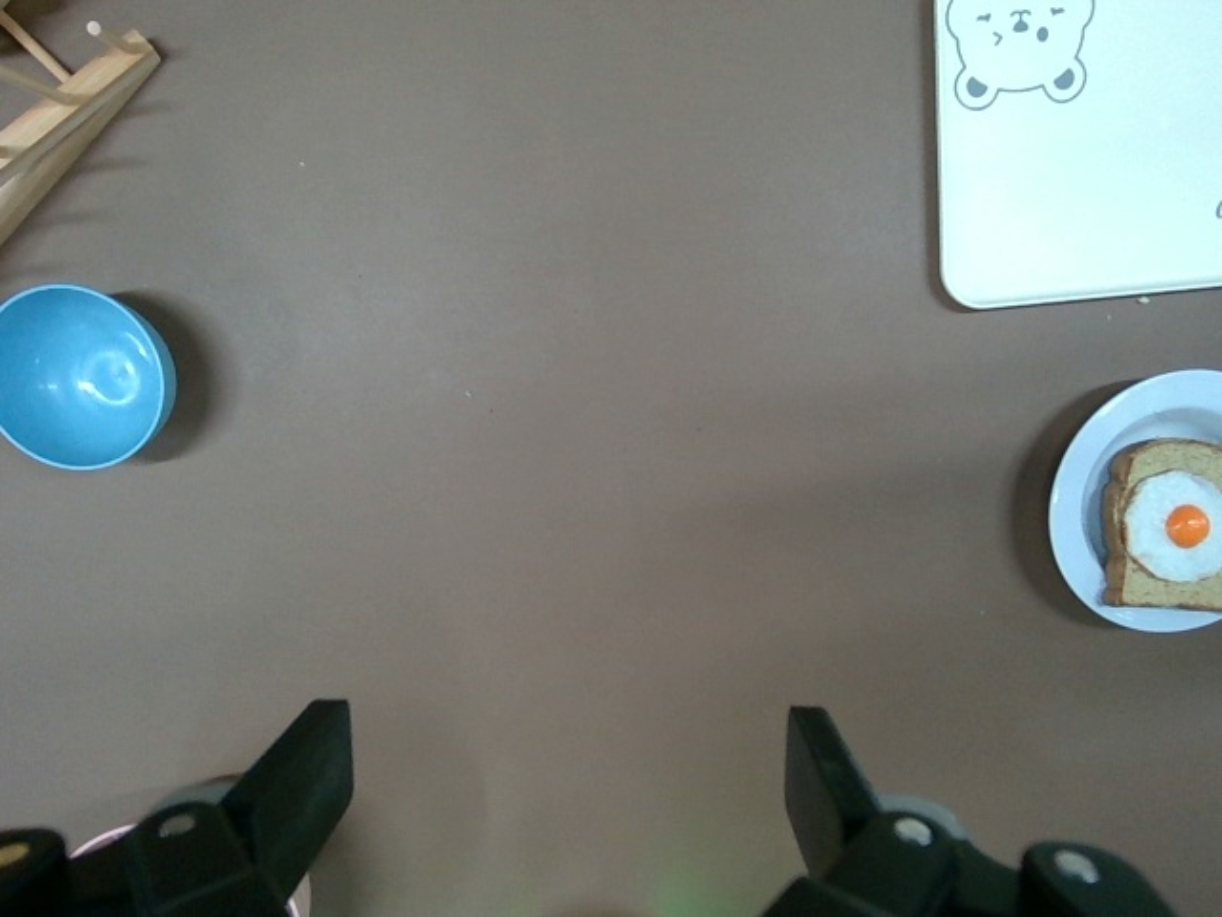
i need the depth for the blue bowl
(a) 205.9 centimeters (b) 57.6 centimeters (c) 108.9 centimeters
(b)
